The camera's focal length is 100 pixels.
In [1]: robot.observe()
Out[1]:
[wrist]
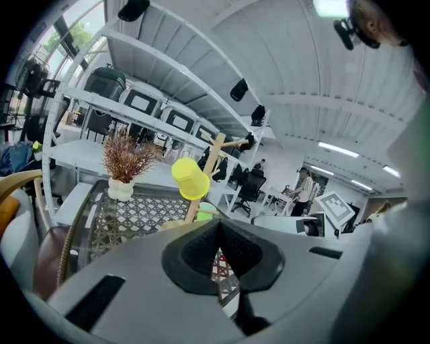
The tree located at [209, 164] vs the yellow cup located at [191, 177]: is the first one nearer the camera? no
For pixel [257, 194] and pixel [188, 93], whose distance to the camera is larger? pixel [257, 194]
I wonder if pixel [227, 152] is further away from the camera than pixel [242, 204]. no
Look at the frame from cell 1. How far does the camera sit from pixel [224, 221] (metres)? 0.10
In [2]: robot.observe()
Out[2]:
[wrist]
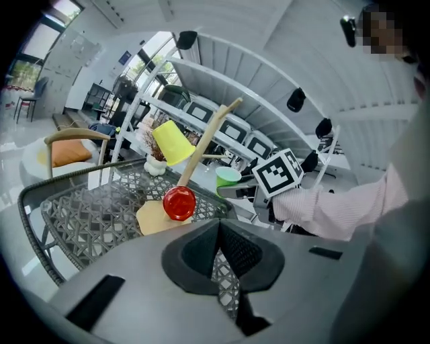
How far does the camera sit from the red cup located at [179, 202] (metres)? 0.20
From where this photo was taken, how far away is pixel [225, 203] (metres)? 0.61
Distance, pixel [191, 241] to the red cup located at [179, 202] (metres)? 0.14
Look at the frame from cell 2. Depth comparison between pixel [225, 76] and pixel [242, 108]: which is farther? pixel [242, 108]
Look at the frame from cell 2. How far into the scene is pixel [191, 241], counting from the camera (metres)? 0.06
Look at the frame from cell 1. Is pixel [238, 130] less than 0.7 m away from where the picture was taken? no
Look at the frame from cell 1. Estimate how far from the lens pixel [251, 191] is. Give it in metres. 2.33
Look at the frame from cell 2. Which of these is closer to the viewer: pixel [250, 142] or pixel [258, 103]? pixel [258, 103]
